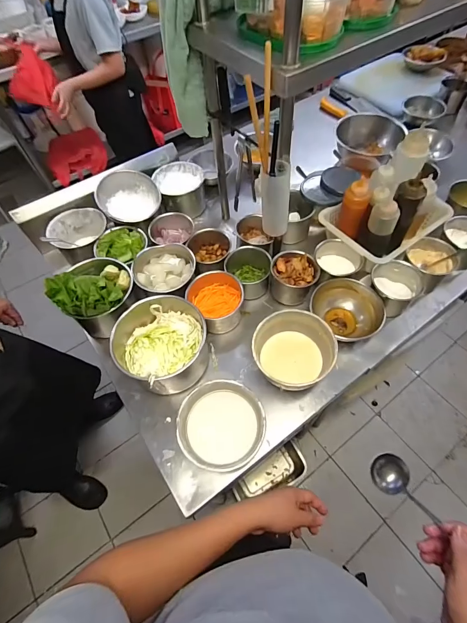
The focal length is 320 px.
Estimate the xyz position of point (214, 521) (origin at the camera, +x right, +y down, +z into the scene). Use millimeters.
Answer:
(-28, 315, 478)

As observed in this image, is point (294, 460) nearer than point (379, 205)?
No

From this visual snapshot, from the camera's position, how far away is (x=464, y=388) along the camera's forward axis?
1.571 metres

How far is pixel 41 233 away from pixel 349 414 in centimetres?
146.3

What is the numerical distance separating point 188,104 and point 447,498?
176.5 centimetres

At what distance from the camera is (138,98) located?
1.695m

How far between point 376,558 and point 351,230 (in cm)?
130.6

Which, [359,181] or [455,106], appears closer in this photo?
[359,181]

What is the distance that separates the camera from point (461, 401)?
60.87 inches

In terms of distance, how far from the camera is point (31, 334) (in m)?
2.047

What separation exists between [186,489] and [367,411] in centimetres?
117.5

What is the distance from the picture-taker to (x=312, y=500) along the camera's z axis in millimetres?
569

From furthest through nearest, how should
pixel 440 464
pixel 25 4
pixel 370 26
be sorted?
1. pixel 25 4
2. pixel 440 464
3. pixel 370 26

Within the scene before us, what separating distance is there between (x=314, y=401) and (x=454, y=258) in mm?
510

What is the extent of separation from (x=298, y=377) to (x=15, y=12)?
8.850 ft

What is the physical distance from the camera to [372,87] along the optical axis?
4.617 feet

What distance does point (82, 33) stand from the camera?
1397 mm

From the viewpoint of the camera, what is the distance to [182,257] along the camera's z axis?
870 mm

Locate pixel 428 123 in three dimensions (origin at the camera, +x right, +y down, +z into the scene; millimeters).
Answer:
(783, -754, 1265)

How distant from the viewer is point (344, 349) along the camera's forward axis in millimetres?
761

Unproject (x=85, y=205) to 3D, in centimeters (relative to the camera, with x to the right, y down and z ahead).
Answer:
(-42.2, -30.3, 93.0)

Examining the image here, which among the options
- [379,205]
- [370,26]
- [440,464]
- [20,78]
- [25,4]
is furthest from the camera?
[25,4]

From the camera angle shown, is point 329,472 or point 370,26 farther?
point 329,472
